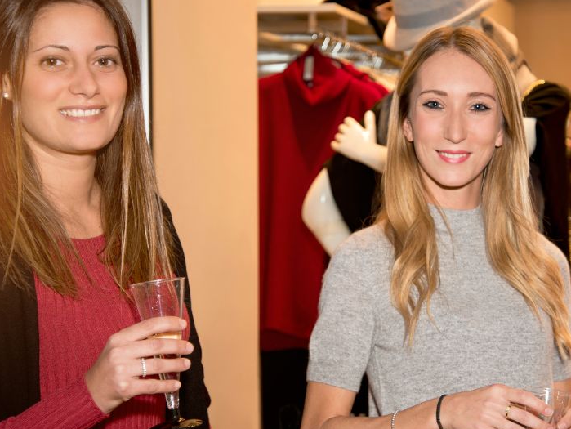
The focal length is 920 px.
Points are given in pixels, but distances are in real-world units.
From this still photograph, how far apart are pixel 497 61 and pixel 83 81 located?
0.81 m

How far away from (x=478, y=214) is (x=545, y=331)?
0.88 ft

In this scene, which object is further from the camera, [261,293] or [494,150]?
[261,293]

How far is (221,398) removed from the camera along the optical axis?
2919 mm

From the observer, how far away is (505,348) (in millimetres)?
1669

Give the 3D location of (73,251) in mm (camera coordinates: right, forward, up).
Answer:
(-364, 1581, -63)

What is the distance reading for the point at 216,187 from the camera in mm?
2865

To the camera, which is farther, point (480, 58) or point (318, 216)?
point (318, 216)

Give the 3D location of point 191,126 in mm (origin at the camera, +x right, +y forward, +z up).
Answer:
(-276, 2700, 259)

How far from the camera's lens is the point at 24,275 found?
1.48 meters

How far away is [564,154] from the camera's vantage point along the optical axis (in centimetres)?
265

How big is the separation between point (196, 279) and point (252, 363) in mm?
531

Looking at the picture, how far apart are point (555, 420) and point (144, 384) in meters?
0.60

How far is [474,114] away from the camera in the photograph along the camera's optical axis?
1782mm

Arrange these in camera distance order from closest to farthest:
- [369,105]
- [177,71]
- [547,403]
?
[547,403] → [177,71] → [369,105]

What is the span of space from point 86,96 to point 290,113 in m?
1.98

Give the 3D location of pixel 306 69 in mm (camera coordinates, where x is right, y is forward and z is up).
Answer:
(81, 3511, 557)

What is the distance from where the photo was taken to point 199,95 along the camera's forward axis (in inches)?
108

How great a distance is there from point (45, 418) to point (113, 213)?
47cm

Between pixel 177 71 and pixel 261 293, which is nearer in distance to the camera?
pixel 177 71

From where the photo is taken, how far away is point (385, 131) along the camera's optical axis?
289cm

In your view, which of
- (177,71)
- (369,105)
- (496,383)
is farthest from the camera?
(369,105)

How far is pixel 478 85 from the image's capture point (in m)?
1.79
